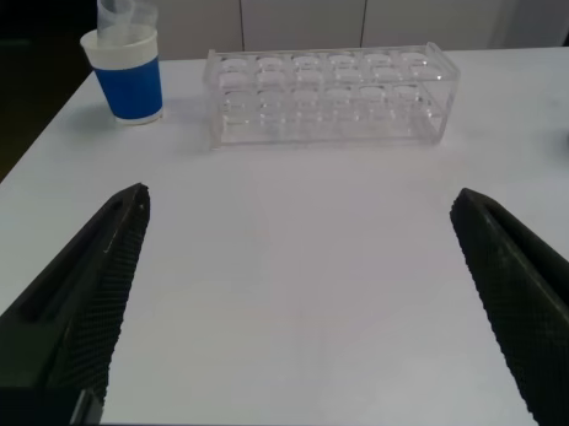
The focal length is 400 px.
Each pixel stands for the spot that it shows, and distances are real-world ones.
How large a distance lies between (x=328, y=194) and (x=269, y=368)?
166 mm

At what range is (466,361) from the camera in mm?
240

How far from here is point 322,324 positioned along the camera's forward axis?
0.257m

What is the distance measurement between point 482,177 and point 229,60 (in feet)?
0.883

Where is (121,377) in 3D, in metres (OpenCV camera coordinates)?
(-0.097, 0.098, 0.230)

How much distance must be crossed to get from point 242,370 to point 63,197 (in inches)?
9.38

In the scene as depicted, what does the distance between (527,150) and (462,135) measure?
0.061 meters

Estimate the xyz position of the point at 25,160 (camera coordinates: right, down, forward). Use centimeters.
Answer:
(-26.9, -5.5, 39.5)

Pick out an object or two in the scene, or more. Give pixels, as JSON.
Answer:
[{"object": "blue-band cup", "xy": [129, 69]}]

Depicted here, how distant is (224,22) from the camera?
4.179 ft

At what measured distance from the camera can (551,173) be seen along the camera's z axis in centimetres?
37.3

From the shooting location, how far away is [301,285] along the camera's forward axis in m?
0.280

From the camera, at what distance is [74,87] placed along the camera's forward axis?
7.458 ft

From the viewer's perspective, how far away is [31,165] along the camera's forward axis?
0.389 metres

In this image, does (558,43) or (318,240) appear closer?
(318,240)

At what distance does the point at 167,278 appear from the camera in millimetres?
284

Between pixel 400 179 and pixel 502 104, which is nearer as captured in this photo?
pixel 400 179

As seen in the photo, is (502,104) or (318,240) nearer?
(318,240)
